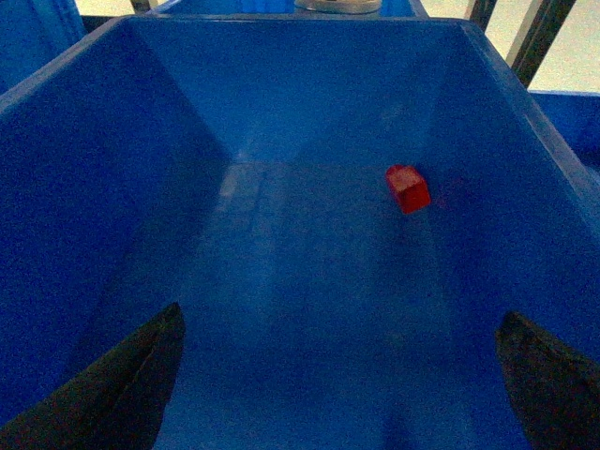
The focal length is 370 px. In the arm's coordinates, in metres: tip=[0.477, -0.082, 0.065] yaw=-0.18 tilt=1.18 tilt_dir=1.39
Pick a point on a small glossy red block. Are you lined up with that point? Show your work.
Small glossy red block: at (408, 187)
Going straight down, the gripper lands at: (322, 438)
Error right in the picture ≈ 0.094 m
Error up in the picture ≈ 0.239 m
Picture right, in the arm's axes = (cos(yaw), sin(yaw)) = (cos(-0.18), sin(-0.18)) = (0.984, -0.179)
Picture up, in the arm's axes = (-sin(yaw), cos(yaw)) = (0.179, 0.984)
Move = error right · picture right + error up · picture up = 0.094 · (0.984, -0.179) + 0.239 · (0.179, 0.984) = (0.135, 0.218) m
Goal = tip + move = (0.477, -0.082) + (0.135, 0.218) = (0.612, 0.136) m
Length of the move = √(0.135² + 0.218²) = 0.256 m
Lined up (within 0.02 m)? 0.256 ≥ 0.02, so no
